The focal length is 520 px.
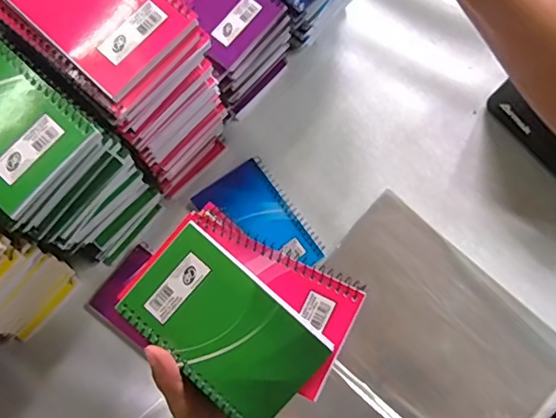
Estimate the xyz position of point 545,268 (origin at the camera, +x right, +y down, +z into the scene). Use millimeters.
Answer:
(276, 63, 548)

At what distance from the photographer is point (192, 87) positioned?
425mm

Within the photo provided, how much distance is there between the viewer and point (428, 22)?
613 mm

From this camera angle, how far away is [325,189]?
22.09 inches

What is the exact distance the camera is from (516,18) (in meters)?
0.38

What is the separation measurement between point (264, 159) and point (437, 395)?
298 millimetres

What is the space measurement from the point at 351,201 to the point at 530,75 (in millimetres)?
222

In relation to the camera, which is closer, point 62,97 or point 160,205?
point 62,97

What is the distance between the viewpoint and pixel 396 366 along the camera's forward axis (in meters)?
0.51

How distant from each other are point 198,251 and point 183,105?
0.14 metres

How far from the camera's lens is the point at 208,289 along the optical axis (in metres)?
0.35

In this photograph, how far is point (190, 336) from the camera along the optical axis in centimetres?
34.4

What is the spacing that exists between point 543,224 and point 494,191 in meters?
0.06

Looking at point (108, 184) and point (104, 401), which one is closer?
point (108, 184)

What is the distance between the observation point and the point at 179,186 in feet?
1.80

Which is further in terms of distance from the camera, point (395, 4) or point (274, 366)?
point (395, 4)

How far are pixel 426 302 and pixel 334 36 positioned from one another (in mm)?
312

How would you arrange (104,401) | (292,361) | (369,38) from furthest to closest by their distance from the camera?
1. (369,38)
2. (104,401)
3. (292,361)

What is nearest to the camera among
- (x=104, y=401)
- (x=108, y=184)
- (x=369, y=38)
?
(x=108, y=184)

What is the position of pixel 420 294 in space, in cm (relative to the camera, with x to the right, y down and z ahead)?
(14.6, 8.9, 53.6)

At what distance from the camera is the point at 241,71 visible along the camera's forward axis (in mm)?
490

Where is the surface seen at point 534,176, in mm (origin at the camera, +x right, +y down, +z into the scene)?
(275, -34, 577)

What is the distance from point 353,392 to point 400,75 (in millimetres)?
348
